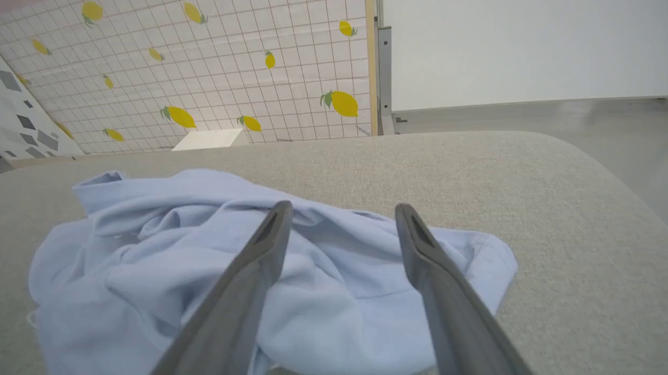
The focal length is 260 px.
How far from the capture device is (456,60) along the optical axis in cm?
88.0

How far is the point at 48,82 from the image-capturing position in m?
0.889

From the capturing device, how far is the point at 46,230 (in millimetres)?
301

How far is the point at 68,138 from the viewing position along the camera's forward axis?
1.062 metres

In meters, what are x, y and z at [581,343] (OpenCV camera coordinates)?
(0.162, 0.103, 0.163)

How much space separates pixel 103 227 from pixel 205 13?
29.10 inches

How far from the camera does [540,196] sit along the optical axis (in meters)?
0.259

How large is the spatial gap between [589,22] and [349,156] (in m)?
0.980

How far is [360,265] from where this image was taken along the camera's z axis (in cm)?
19.0

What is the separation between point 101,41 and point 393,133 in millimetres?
974

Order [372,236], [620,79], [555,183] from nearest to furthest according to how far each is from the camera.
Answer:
[372,236] < [555,183] < [620,79]

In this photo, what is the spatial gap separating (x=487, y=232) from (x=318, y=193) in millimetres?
168

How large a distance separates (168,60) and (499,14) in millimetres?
1032

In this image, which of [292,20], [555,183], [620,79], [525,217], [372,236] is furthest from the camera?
[620,79]

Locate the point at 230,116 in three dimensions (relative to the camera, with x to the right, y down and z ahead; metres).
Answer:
(-0.365, -0.251, 0.919)

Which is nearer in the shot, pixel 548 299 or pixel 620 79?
pixel 548 299

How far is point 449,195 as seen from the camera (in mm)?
269

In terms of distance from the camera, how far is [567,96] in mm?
914

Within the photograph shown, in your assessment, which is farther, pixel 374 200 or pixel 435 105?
pixel 435 105

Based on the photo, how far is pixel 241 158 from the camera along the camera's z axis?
15.14 inches

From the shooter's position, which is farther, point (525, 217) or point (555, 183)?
point (555, 183)

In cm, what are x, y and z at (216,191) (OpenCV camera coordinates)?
(-8.9, 0.3, 20.1)

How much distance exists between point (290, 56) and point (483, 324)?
0.830m
